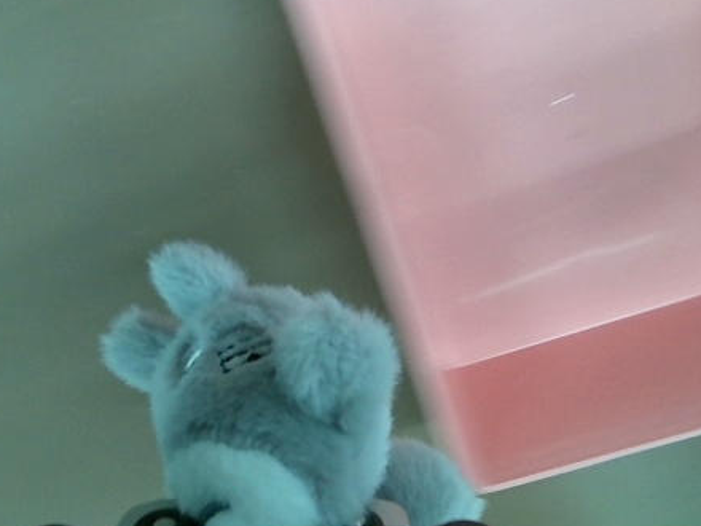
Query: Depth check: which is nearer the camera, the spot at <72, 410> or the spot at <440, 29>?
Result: the spot at <440, 29>
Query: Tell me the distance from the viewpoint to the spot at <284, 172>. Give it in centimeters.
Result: 35.6 centimetres
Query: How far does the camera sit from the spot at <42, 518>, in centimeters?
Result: 45.4 centimetres
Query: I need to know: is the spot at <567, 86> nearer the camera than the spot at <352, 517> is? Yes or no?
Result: no
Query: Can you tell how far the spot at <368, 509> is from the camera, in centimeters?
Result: 12.3 centimetres
